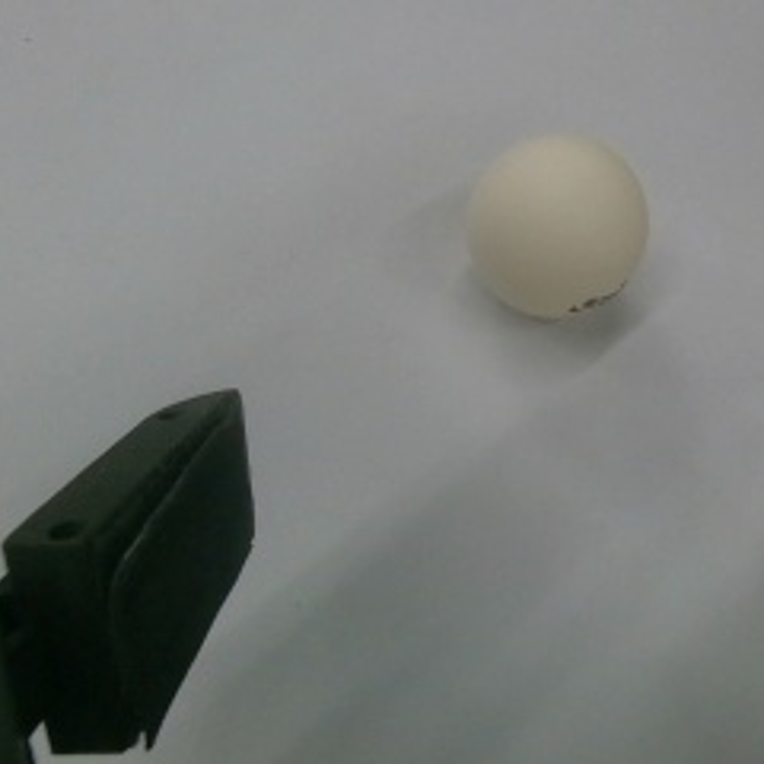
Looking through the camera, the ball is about 0.14 m away.
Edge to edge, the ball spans 0.04 m.
